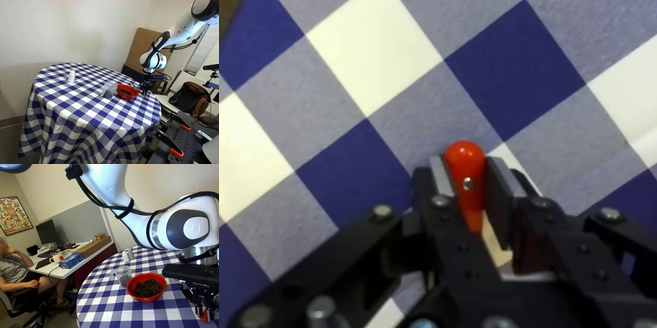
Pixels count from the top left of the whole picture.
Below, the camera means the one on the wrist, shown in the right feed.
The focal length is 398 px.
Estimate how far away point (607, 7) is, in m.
0.157
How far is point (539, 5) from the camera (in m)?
0.159
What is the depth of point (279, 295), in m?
0.088
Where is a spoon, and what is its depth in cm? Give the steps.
Pixel: (465, 162)
Edge pixels: (459, 141), (482, 212)
Span in the image = sqrt((482 - 459)^2 + (212 - 141)^2) = 75 px
True span: about 3.1 cm
Distance from the camera = focal length * true span / span in the image = 398 * 3.1 / 75 = 16.5 cm
